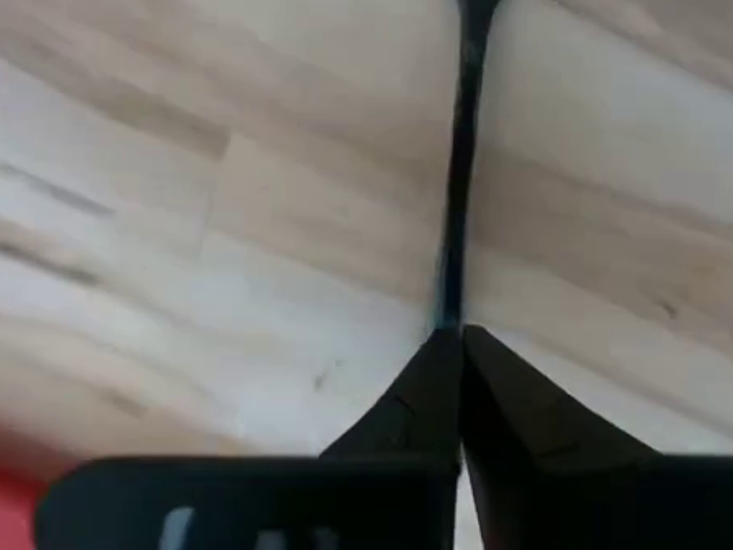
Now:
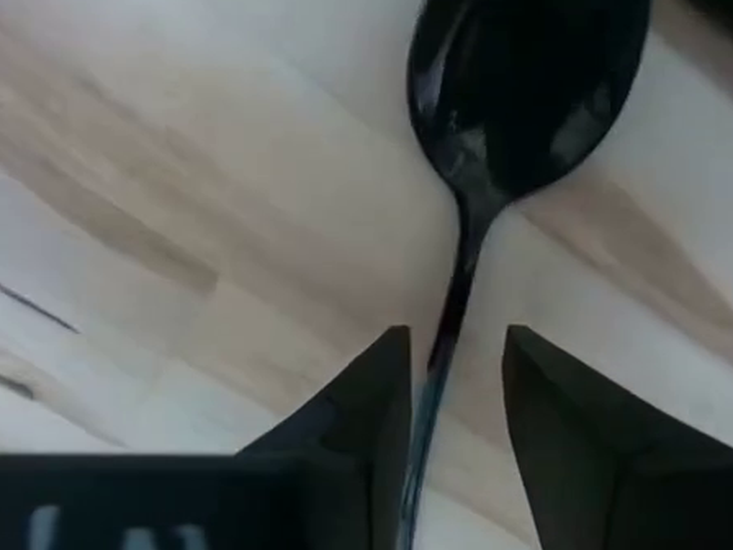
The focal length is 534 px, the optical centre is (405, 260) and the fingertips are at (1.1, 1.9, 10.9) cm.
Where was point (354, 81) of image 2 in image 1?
out of view
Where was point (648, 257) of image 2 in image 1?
[701, 15]
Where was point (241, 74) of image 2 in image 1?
out of view
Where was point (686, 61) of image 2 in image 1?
out of view
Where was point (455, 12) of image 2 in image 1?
out of view
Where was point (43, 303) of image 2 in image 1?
[82, 191]
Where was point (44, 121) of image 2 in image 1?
out of view
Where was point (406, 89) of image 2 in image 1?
out of view
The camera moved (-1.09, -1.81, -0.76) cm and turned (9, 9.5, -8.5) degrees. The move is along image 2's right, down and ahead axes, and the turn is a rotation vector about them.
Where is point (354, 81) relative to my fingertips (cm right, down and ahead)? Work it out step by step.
Match in image 1: out of view, so can't triangulate
Estimated depth ≈ 9.6 cm
Right of the camera = (x - centre x) * depth / focal length = (354 - 405) * 9.6 / 534 = -0.9 cm
Down from the camera = (y - centre y) * depth / focal length = (81 - 260) * 9.6 / 534 = -3.2 cm
From the fingertips = (right, down, depth) - fingertips = (-0.9, -3.2, 9.6) - (1.1, 1.9, 10.9) = (-2.0, -5.1, -1.3) cm
Would closing now pinch that exact spot? no
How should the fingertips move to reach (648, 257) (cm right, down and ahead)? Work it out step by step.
Match in image 1: (701, 15)
Lens distortion: small
With the camera's turn undone = (701, 15) rotated by (-9, -9.5, 8.5) degrees = (606, 158)
Shift in y = 158 - 257 = -99 px
Pixels from centre = 158 - 260 = -102 px
Depth = (focal length * move down - pixels from centre * move ahead) / shift = (534 * (-1.81) - (-102) * (-0.76)) / (-99) = (-966.54 - 77.52) / (-99) = -1044.06 / (-99) = 10.5 cm
Right of the camera = (x - centre x) * depth / focal length = (648 - 405) * 10.5 / 534 = 4.8 cm
Down from the camera = (y - centre y) * depth / focal length = (257 - 260) * 10.5 / 534 = -0.1 cm
From the fingertips = (right, down, depth) - fingertips = (4.8, -0.1, 10.5) - (1.1, 1.9, 10.9) = (3.7, -2.0, -0.4) cm
Would closing now pinch that exact spot? no
